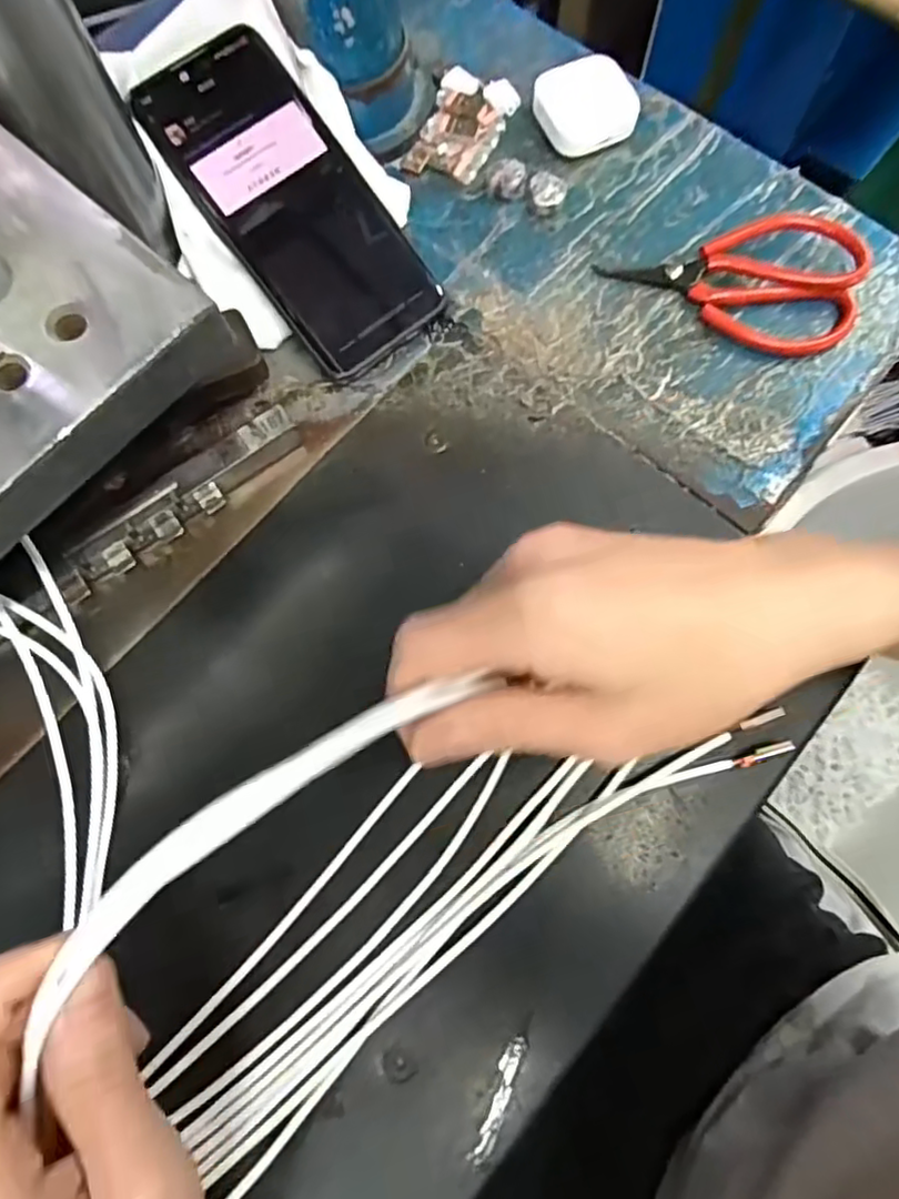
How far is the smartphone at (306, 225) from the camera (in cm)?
33.9
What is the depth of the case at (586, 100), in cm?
37.7
